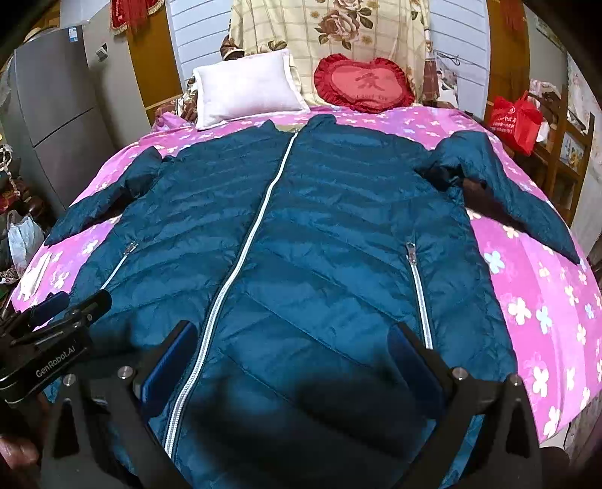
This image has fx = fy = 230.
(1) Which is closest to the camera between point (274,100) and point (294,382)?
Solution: point (294,382)
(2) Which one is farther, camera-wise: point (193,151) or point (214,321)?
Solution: point (193,151)
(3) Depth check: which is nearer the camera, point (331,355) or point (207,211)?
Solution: point (331,355)
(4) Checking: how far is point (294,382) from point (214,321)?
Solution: 8.2 centimeters
